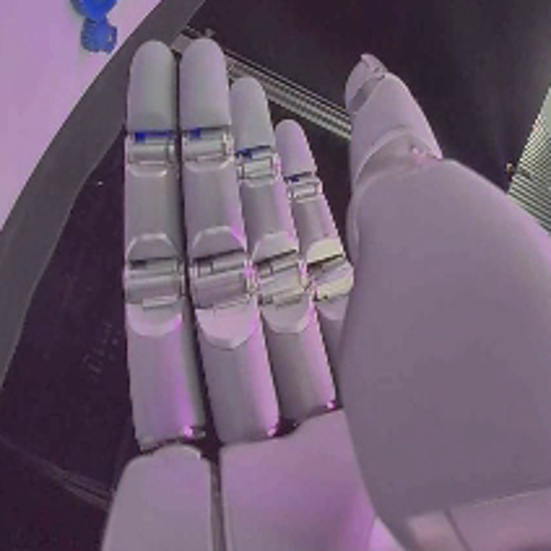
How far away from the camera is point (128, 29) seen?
27.9 cm

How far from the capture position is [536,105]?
92.5cm

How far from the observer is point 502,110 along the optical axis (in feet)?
3.20

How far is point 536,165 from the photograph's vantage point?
4.765 feet

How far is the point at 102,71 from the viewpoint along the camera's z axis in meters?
0.27

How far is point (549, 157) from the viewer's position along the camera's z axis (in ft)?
4.99

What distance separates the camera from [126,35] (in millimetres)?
278

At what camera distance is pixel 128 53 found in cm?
29.8

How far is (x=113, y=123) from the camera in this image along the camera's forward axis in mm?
324
